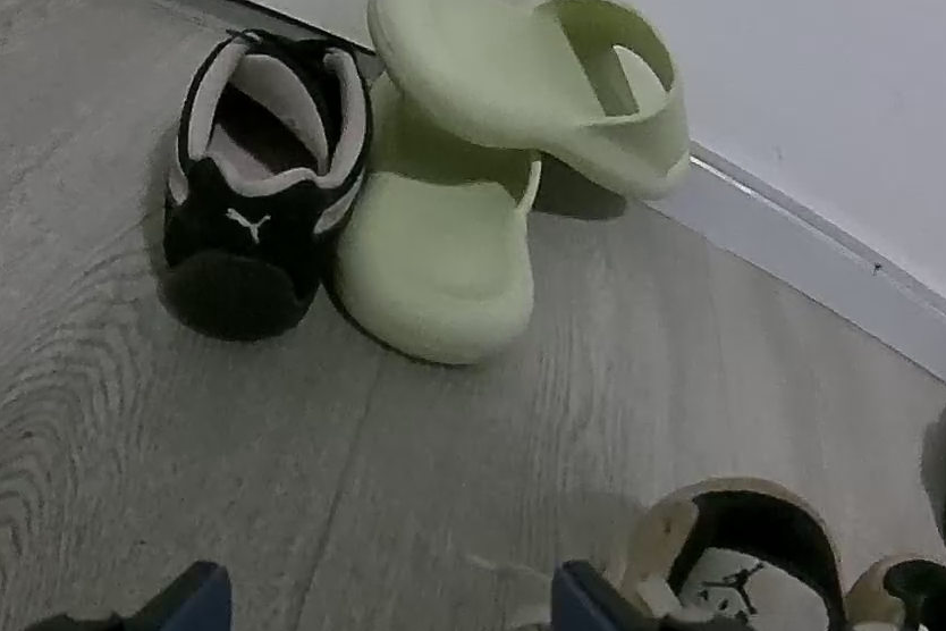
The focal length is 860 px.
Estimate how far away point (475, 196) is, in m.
0.46
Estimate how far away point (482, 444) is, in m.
0.40
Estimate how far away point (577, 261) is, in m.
0.55
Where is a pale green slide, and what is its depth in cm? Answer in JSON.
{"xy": [503, 75], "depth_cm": 45.6}
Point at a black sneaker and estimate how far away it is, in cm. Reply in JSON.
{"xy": [301, 183], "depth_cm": 33.6}
